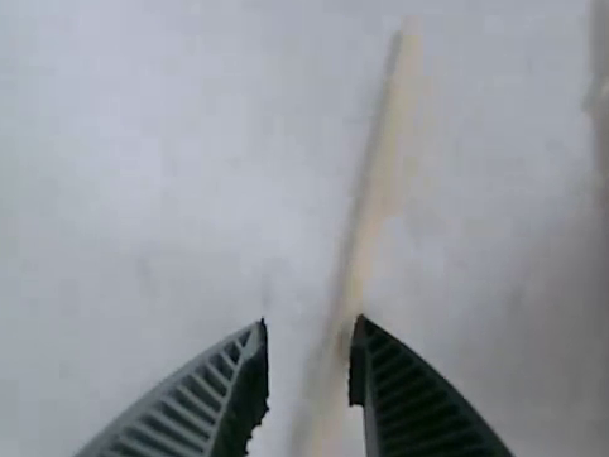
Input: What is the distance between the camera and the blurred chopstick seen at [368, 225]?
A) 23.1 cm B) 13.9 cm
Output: B
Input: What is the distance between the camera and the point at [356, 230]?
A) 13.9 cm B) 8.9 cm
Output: A
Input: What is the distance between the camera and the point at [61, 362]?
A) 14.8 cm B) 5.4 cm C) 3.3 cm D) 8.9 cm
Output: A
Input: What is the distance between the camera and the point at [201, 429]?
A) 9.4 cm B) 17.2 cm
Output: A
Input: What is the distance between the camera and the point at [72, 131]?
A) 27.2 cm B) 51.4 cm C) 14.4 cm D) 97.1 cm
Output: C
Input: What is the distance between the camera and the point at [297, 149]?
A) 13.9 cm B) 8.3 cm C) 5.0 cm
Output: A
